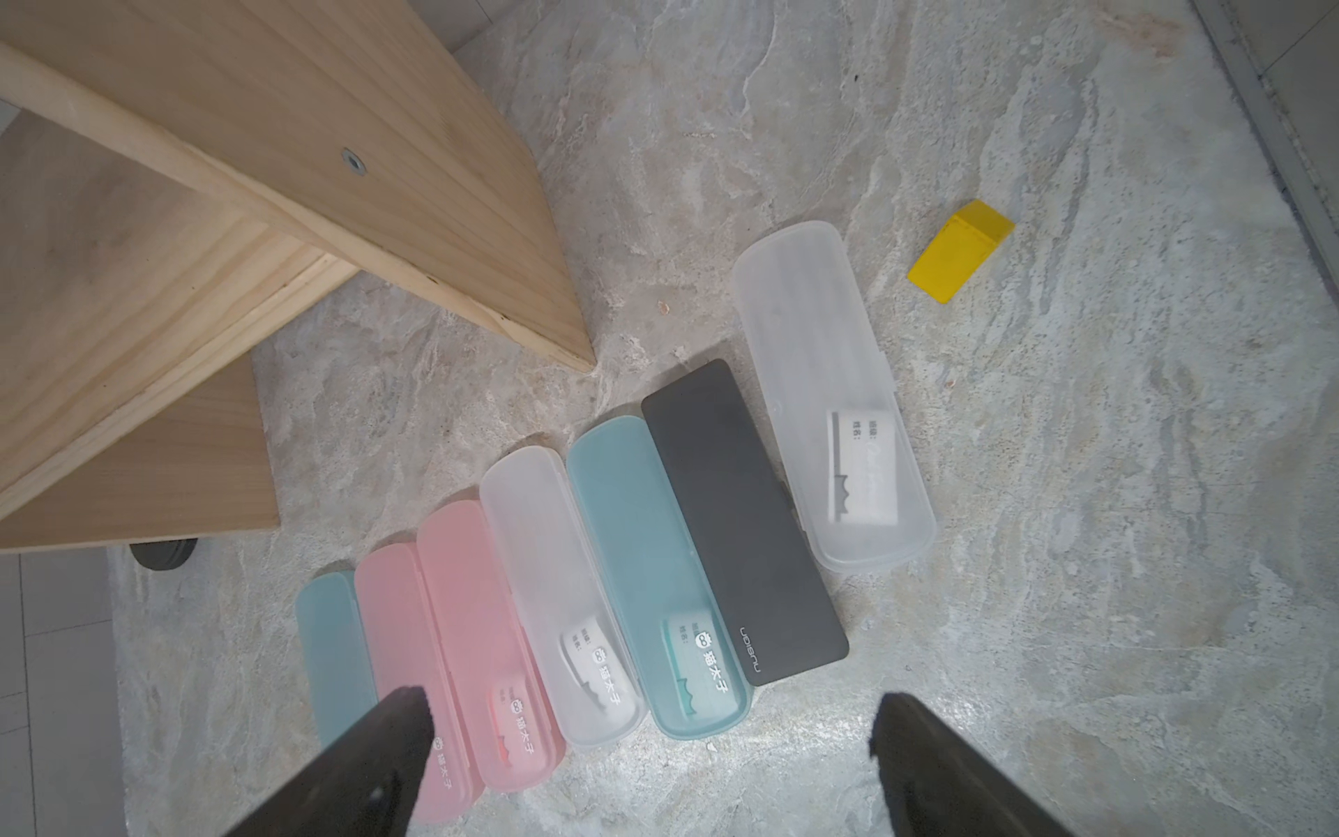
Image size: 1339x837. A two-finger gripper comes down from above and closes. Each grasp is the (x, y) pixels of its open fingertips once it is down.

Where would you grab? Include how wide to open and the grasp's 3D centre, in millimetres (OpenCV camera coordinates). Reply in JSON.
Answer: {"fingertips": [[925, 224], [999, 273]], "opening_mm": 52, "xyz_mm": [196, -114, 294]}

